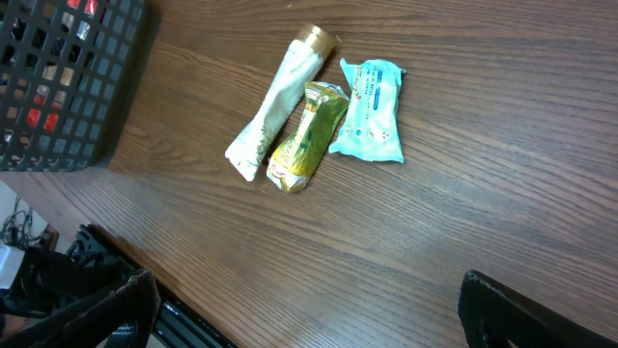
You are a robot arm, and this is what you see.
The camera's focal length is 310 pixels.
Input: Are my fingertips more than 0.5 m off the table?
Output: no
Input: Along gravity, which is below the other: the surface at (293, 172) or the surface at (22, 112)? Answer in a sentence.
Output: It's the surface at (293, 172).
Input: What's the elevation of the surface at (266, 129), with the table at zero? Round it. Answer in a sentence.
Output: It's 0.05 m up.
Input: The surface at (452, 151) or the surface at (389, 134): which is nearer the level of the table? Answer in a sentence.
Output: It's the surface at (452, 151).
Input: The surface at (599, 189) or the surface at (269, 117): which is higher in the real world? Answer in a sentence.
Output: The surface at (269, 117) is higher.
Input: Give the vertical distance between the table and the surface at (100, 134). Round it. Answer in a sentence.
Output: Its height is 0.04 m.
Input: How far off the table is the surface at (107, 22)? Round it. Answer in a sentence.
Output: It's 0.09 m up.
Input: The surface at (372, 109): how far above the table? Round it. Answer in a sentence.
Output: It's 0.03 m up.
